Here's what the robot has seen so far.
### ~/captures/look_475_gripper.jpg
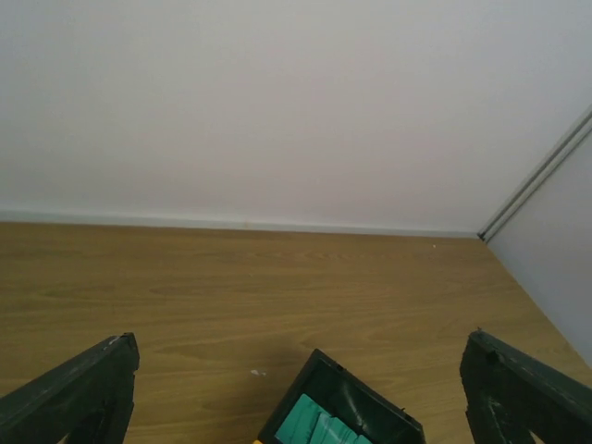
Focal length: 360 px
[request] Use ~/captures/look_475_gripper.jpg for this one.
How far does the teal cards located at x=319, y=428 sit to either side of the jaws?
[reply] Right 2.8 centimeters
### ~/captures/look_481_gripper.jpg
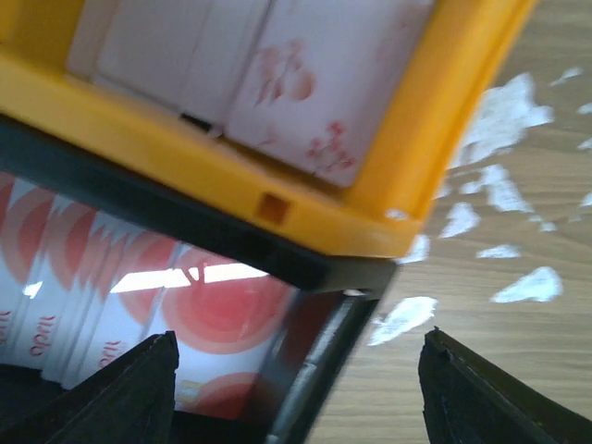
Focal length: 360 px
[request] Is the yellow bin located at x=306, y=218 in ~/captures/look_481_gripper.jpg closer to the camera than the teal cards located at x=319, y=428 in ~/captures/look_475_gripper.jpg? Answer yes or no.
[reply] Yes
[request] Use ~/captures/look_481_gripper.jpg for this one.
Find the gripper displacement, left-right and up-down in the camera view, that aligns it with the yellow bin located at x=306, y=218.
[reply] Right 0.2 centimeters, up 3.7 centimeters
